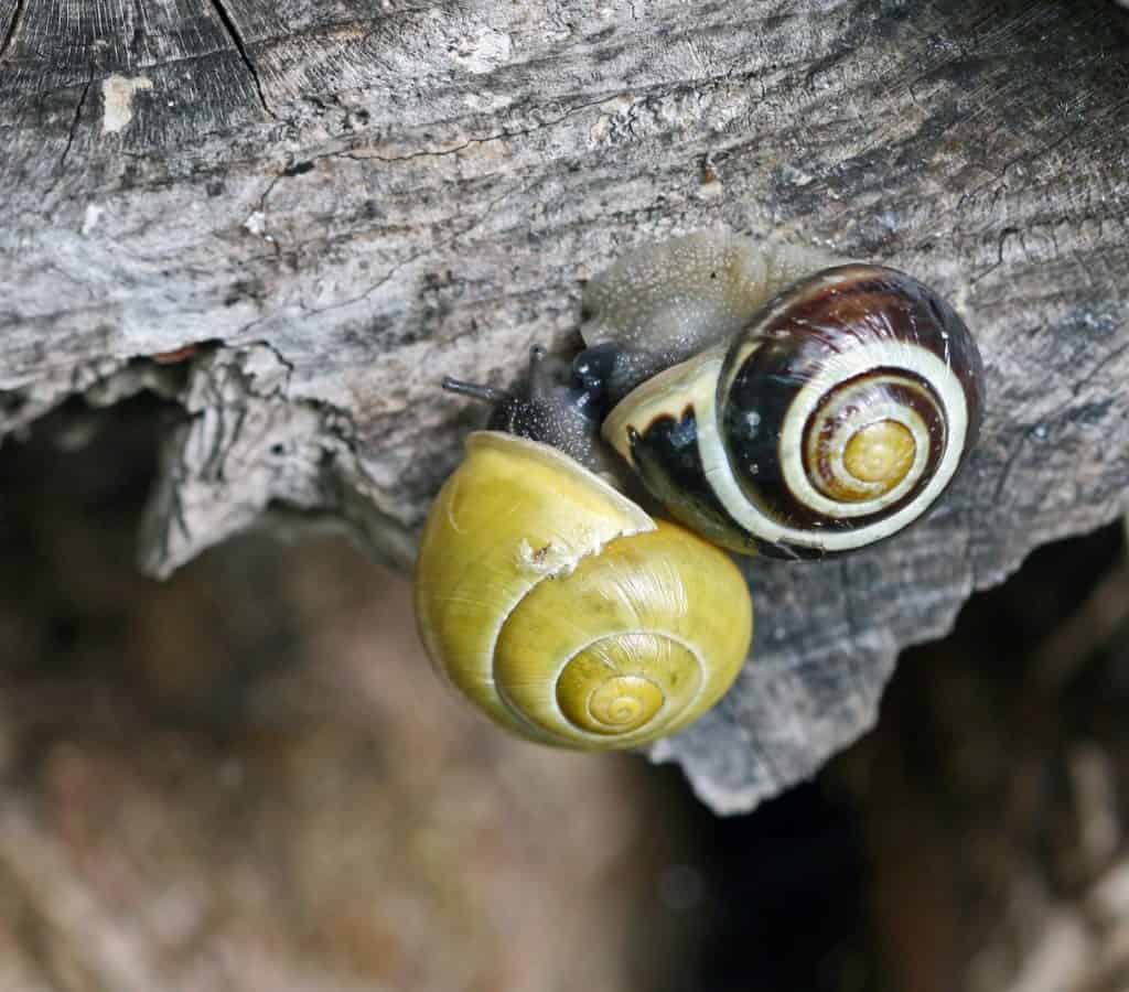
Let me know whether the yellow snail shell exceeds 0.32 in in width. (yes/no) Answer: yes
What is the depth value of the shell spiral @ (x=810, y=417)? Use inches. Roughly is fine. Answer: 4
